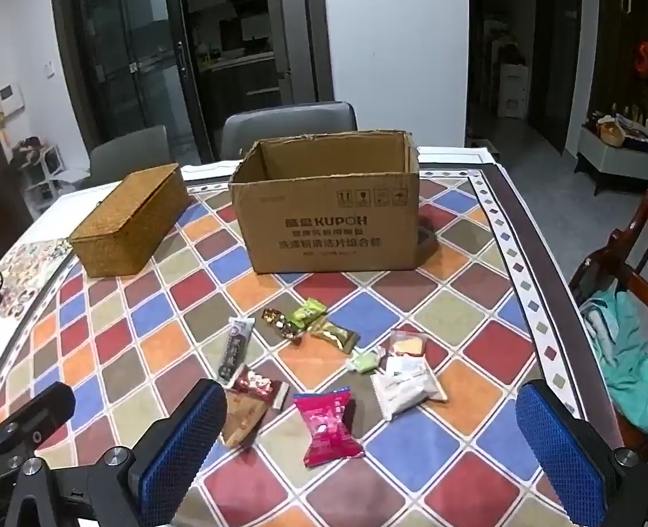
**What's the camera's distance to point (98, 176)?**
about 103.9 centimeters

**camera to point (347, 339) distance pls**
about 39.1 centimeters

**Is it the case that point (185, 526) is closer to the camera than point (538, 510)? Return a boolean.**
false

